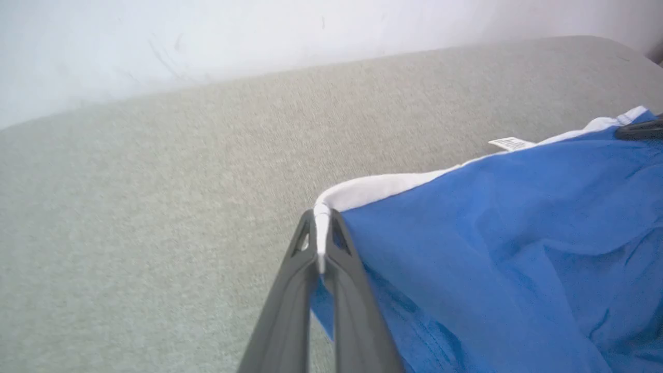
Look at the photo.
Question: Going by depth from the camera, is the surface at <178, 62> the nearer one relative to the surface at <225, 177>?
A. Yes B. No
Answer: B. No

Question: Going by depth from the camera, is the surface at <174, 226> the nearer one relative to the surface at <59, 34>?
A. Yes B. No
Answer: A. Yes

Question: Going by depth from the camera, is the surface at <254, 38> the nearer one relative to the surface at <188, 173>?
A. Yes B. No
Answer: B. No

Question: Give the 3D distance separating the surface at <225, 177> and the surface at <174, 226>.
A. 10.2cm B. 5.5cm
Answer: B. 5.5cm

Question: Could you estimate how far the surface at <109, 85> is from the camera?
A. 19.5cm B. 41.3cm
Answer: B. 41.3cm

